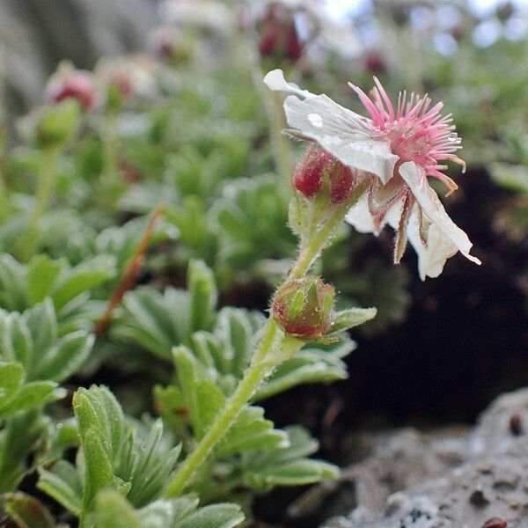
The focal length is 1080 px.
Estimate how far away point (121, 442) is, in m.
0.137
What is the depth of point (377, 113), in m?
0.140
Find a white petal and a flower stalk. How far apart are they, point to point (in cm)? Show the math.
White petal: at (336, 128), depth: about 13.0 cm
Flower stalk: at (265, 350), depth: about 13.6 cm
Difference in the image plane: about 2.9 cm
Depth difference = 13.6 - 13.0 = 0.6 cm
Distance = sqrt(difference in the image plane^2 + depth difference^2) = sqrt(2.9^2 + 0.6^2) = 3.0 cm
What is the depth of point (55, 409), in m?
0.173
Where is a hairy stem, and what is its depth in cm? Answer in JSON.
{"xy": [228, 412], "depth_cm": 13.6}
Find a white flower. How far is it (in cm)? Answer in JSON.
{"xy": [389, 165], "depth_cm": 13.0}
